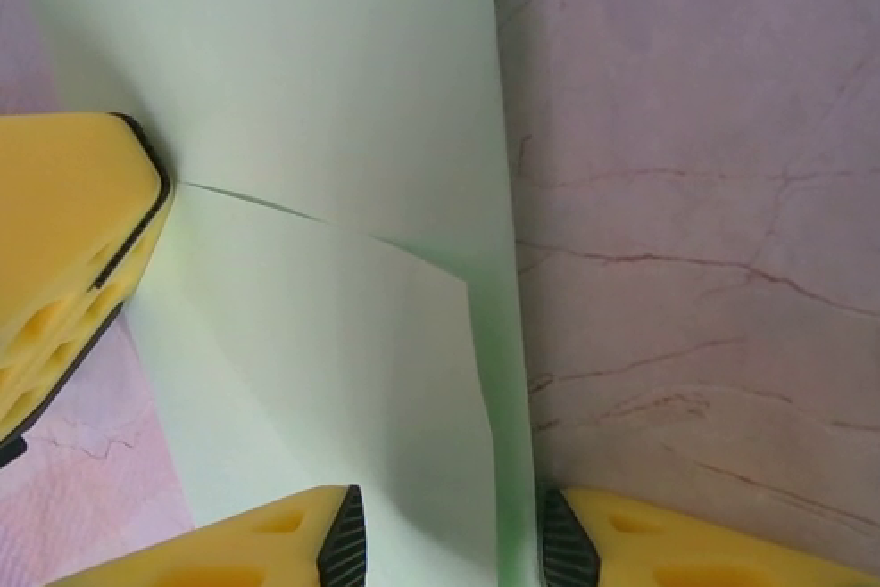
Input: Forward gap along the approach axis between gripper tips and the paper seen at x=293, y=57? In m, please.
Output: 0.021 m
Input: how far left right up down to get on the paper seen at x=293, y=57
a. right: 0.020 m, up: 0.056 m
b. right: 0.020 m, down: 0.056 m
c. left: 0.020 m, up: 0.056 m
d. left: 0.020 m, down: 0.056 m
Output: c
